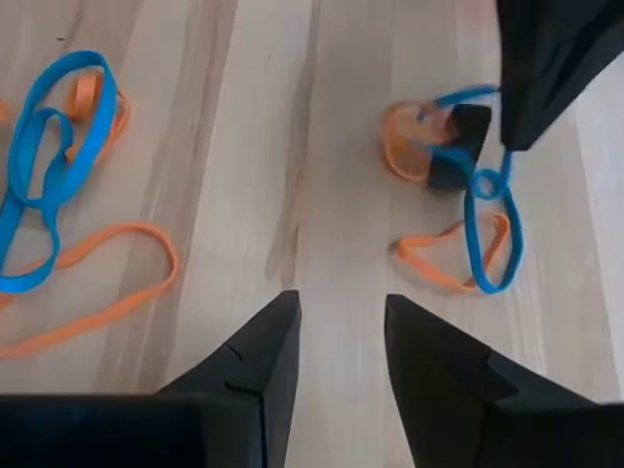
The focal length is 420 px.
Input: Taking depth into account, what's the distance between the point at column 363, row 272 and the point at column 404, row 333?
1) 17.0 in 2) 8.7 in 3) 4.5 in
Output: 3) 4.5 in
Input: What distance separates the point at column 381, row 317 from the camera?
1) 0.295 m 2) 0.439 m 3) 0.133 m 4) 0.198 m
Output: 4) 0.198 m
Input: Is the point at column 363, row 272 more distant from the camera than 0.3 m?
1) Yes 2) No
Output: 2) No
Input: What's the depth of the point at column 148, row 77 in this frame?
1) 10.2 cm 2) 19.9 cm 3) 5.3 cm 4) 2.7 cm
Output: 2) 19.9 cm
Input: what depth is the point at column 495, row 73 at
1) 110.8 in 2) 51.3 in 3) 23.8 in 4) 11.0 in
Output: 4) 11.0 in
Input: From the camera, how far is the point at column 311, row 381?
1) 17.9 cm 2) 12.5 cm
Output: 1) 17.9 cm
